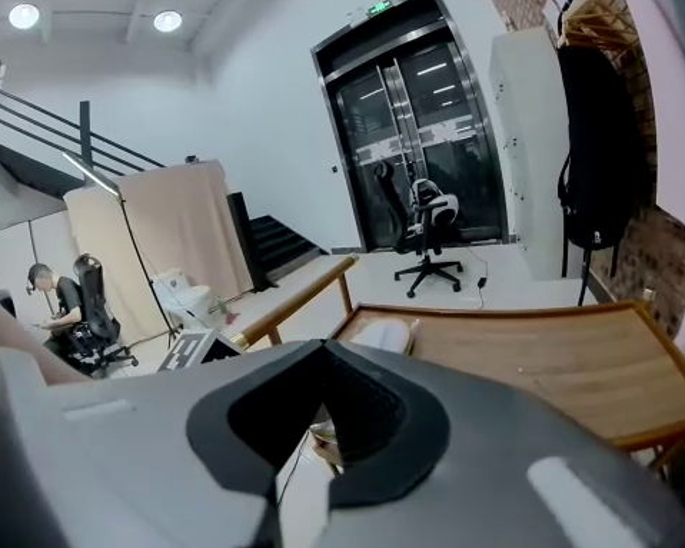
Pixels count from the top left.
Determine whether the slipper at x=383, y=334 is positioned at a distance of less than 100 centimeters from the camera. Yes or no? Yes
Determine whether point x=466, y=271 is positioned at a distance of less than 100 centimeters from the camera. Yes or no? No
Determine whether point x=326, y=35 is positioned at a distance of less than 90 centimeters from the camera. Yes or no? No
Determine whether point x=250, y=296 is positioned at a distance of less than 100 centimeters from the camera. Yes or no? No
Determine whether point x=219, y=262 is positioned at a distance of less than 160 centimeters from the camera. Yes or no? No
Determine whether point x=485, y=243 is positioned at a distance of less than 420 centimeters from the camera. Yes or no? Yes
